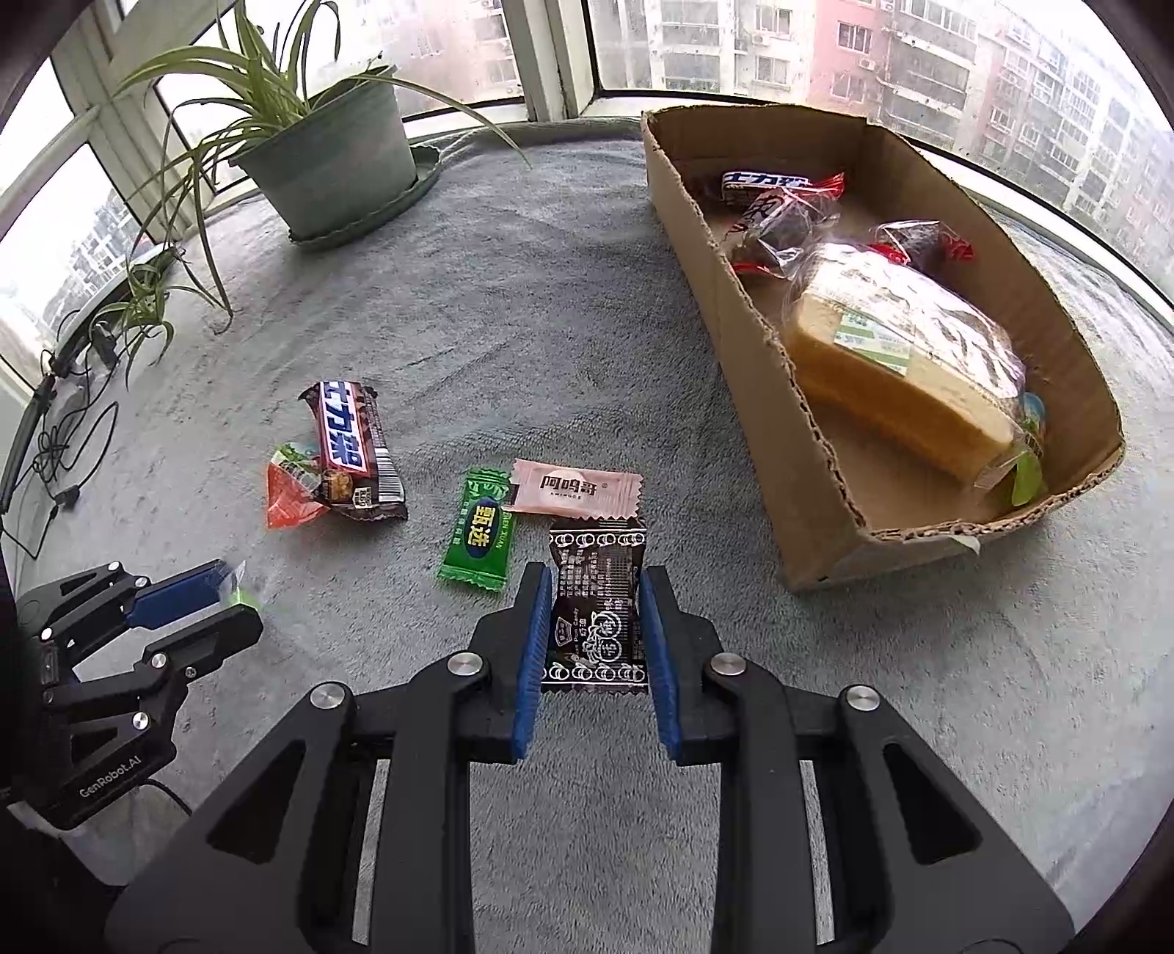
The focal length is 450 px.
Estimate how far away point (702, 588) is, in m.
0.146
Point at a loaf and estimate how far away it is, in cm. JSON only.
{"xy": [878, 343], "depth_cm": 13.4}
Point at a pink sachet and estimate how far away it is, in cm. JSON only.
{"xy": [544, 488], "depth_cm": 16.5}
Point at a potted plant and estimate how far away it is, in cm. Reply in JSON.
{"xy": [332, 160], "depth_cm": 22.6}
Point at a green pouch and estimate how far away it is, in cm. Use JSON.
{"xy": [478, 548], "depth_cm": 15.8}
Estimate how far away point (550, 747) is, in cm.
12.7
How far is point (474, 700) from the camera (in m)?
0.071
